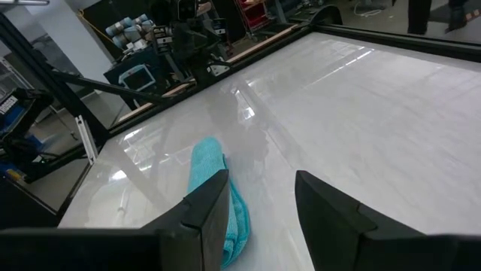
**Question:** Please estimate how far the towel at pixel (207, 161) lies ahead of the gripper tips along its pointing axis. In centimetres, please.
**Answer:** The towel at pixel (207, 161): 21.6 centimetres.

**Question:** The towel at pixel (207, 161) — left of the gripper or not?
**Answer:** yes

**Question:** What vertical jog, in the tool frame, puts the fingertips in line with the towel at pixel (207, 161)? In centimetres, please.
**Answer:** It's 9.8 centimetres down in the gripper's frame.

